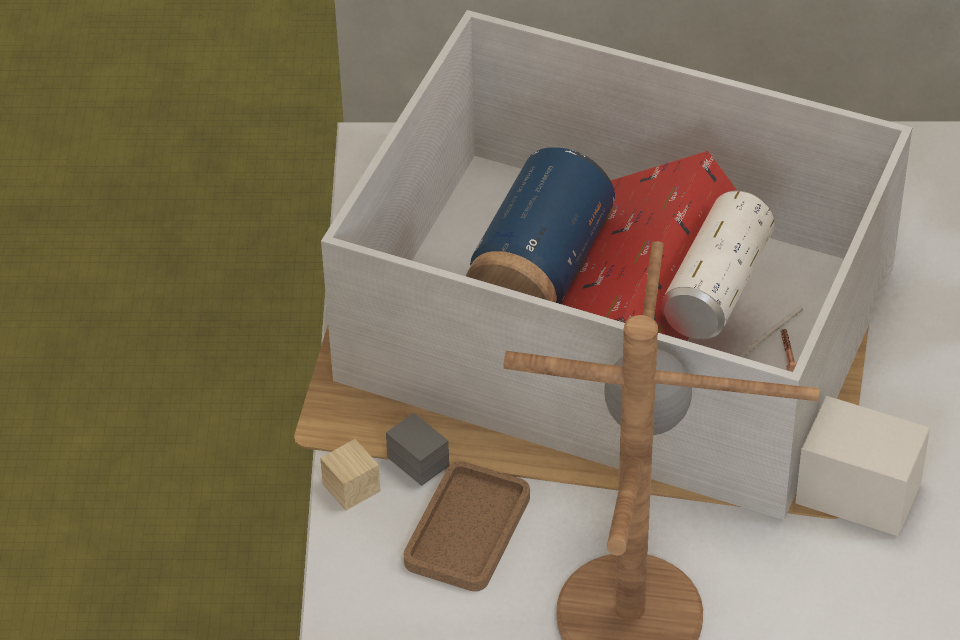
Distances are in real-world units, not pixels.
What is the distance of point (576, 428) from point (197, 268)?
1.540 meters

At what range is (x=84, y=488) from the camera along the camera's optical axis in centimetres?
342.4

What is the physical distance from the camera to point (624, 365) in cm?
190.6

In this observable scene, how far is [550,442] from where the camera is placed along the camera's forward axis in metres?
2.244

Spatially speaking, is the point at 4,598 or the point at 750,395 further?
the point at 4,598

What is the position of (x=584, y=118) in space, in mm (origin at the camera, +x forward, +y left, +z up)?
(2390, -92, 177)

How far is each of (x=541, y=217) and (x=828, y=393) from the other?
27.7 centimetres

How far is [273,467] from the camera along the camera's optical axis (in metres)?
3.442

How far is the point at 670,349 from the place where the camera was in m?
2.102

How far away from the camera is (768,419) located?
2115 mm

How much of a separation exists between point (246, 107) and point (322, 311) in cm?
41.7

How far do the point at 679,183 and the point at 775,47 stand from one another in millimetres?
449

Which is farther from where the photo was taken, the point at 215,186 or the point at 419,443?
the point at 215,186

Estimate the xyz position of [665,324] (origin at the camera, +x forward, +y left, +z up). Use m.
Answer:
(2.175, -0.148, -0.004)

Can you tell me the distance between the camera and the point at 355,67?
8.794 feet

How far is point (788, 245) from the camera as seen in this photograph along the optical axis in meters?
2.397

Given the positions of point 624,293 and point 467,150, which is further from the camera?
point 467,150
